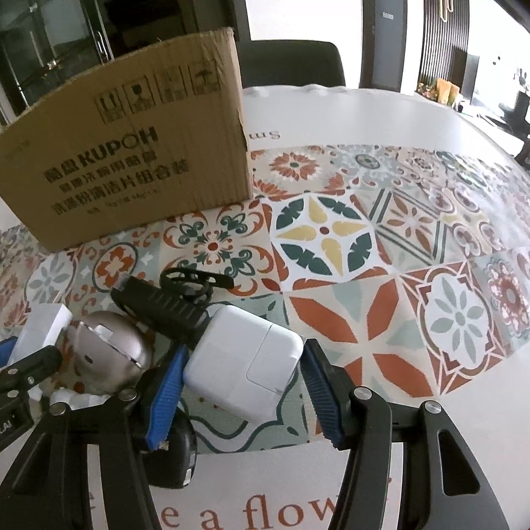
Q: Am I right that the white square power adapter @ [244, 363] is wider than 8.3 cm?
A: No
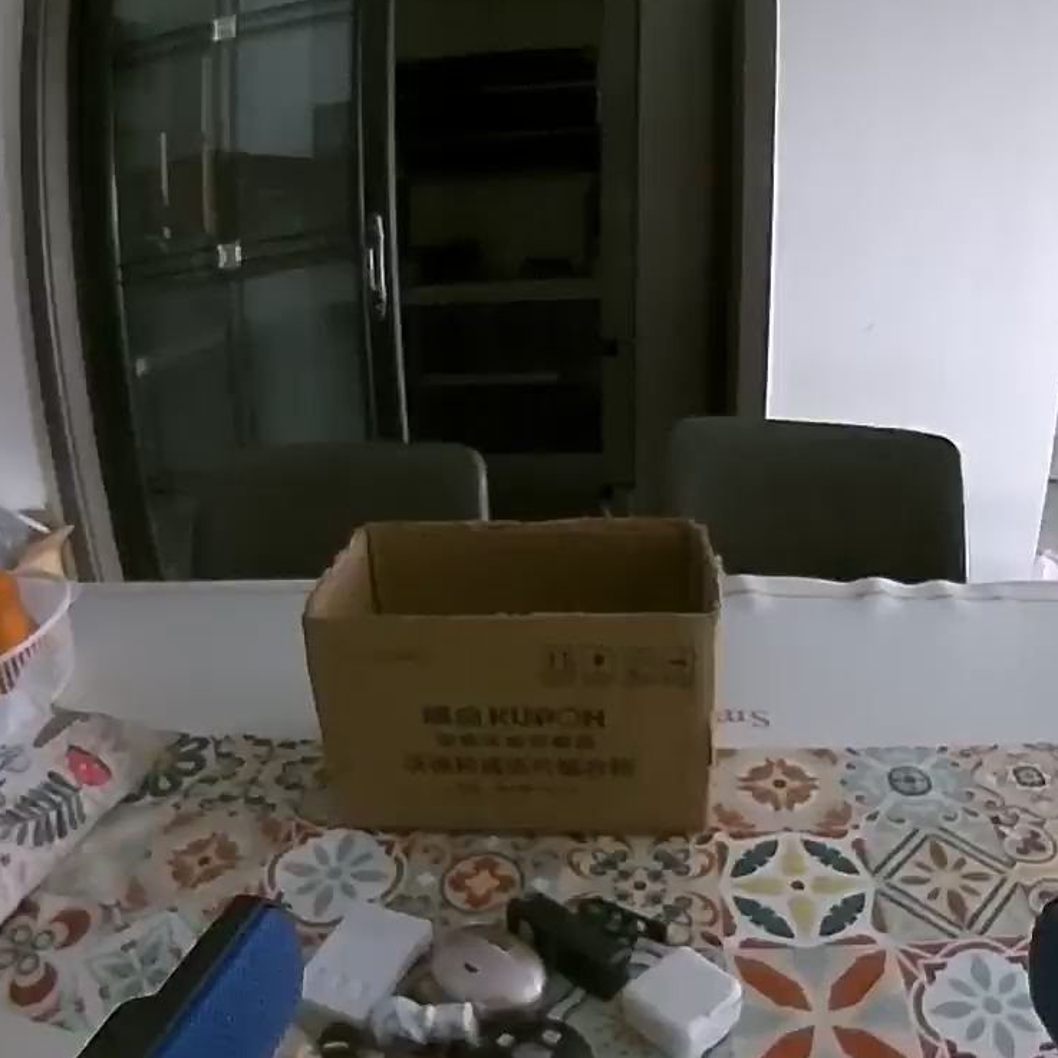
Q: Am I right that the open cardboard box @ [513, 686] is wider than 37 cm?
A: No
